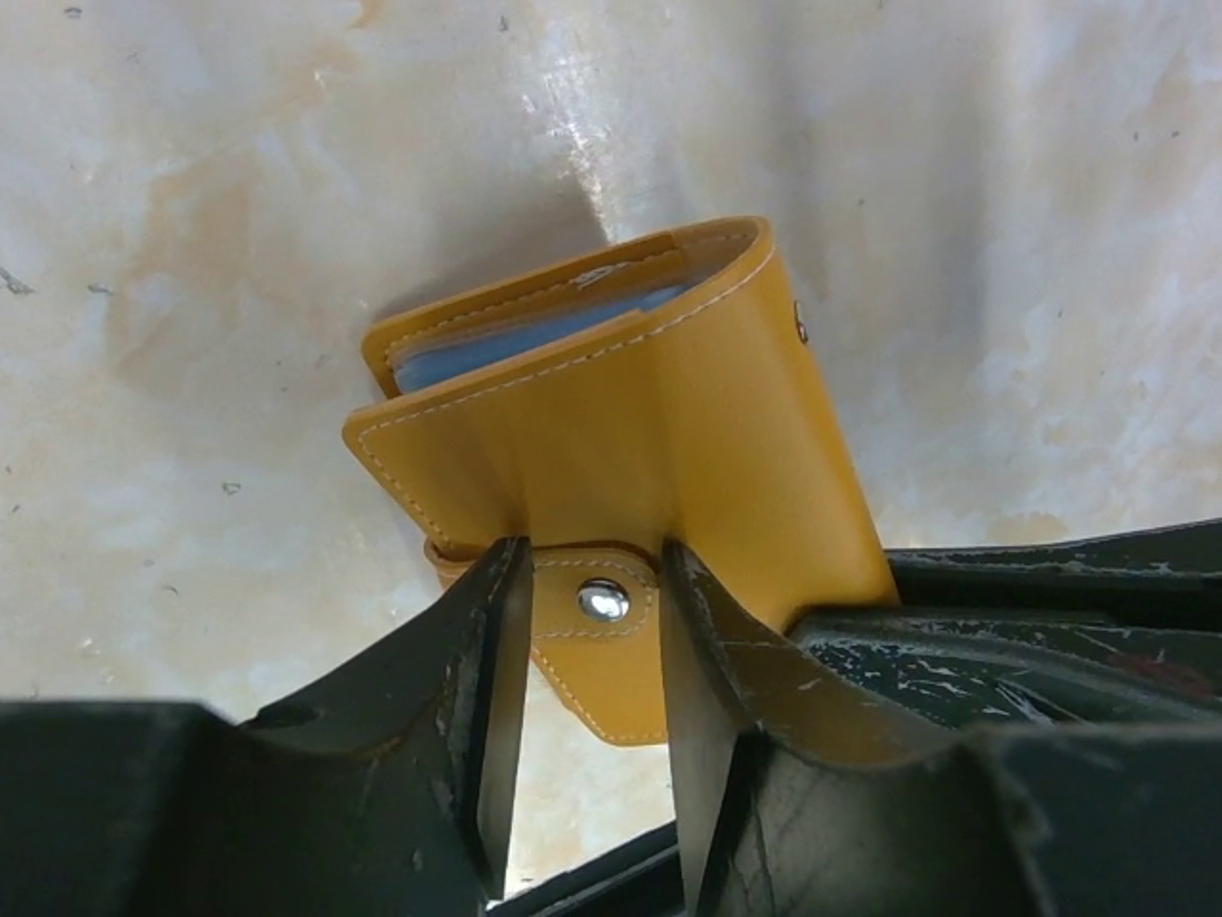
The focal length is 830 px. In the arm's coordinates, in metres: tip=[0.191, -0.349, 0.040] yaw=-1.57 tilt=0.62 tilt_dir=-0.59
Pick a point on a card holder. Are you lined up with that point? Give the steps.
Card holder: pixel (627, 430)
Going straight down, the gripper lands at: (588, 565)
Offset right in the picture ≈ 0.002 m
Offset up in the picture ≈ 0.030 m
Picture right, in the arm's axes = (cos(yaw), sin(yaw)) = (cos(-1.57), sin(-1.57)) = (0.001, -1.000)
Picture up, in the arm's axes = (-sin(yaw), cos(yaw)) = (1.000, 0.001)
Move = offset right · picture right + offset up · picture up = 0.002 · (0.001, -1.000) + 0.030 · (1.000, 0.001) = (0.030, -0.002) m
Goal = tip + move = (0.191, -0.349) + (0.030, -0.002) = (0.221, -0.351) m
Distance to move = √(0.030² + (-0.002)²) = 0.030 m
Lined up (within 0.02 m)? 0.030 ≥ 0.02, so no
